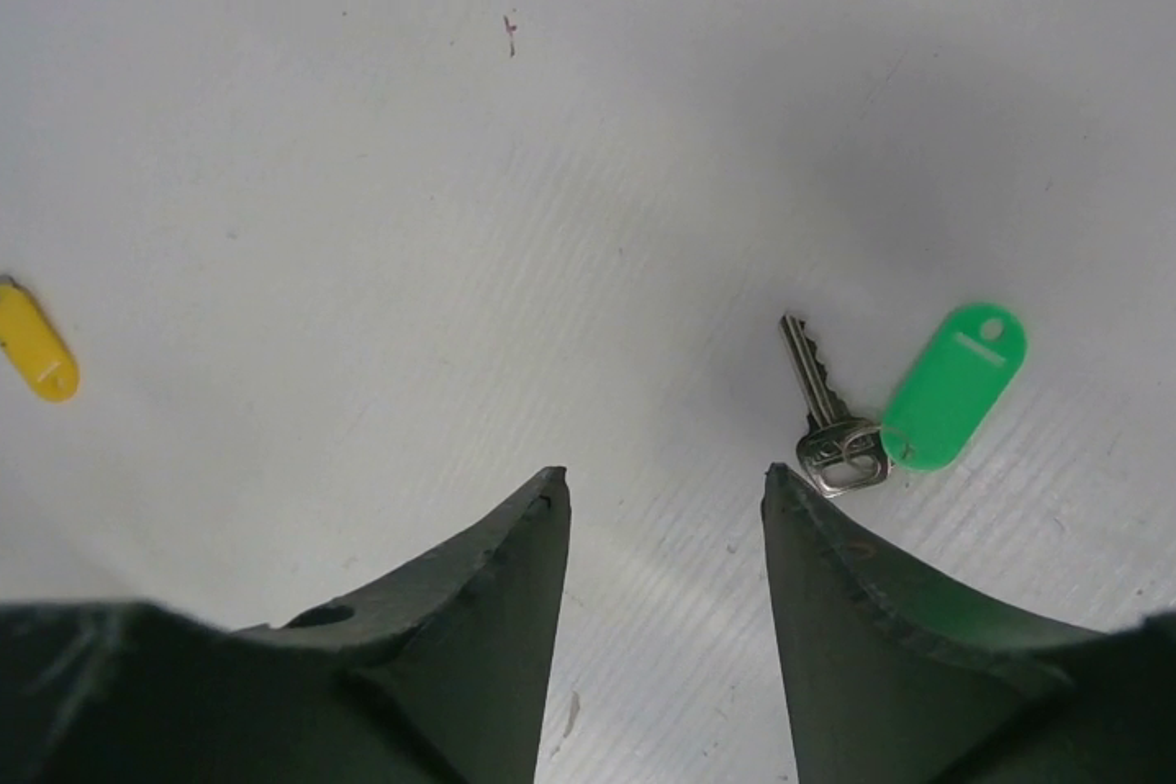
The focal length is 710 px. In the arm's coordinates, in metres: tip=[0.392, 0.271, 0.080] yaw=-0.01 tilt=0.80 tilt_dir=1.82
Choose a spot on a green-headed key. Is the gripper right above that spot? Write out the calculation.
Green-headed key: at (952, 390)
Going straight down, the gripper lands at: (719, 434)
Offset right in the image: about 0.063 m
Offset up in the image: about 0.015 m
Image right, in the arm's axes = (cos(yaw), sin(yaw)) = (cos(-0.01), sin(-0.01)) = (1.000, -0.010)
Image up, in the arm's axes = (-sin(yaw), cos(yaw)) = (0.010, 1.000)
Move = offset right * image right + offset up * image up = 0.063 * (1.000, -0.010) + 0.015 * (0.010, 1.000) = (0.063, 0.014) m
Target = tip + move = (0.392, 0.271) + (0.063, 0.014) = (0.455, 0.285) m
Distance to move = sqrt(0.063^2 + 0.014^2) = 0.065 m
Lined up (within 0.02 m)? 0.065 >= 0.02, so no
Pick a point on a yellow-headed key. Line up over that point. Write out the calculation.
Yellow-headed key: at (28, 349)
Going straight down, the gripper lands at: (719, 434)
Offset right in the image: about -0.263 m
Offset up in the image: about 0.023 m
Image right, in the arm's axes = (cos(yaw), sin(yaw)) = (cos(-0.01), sin(-0.01)) = (1.000, -0.010)
Image up, in the arm's axes = (-sin(yaw), cos(yaw)) = (0.010, 1.000)
Move = offset right * image right + offset up * image up = -0.263 * (1.000, -0.010) + 0.023 * (0.010, 1.000) = (-0.263, 0.026) m
Target = tip + move = (0.392, 0.271) + (-0.263, 0.026) = (0.129, 0.297) m
Distance to move = sqrt((-0.263)^2 + 0.026^2) = 0.264 m
Lined up already (within 0.02 m)? 0.264 >= 0.02, so no
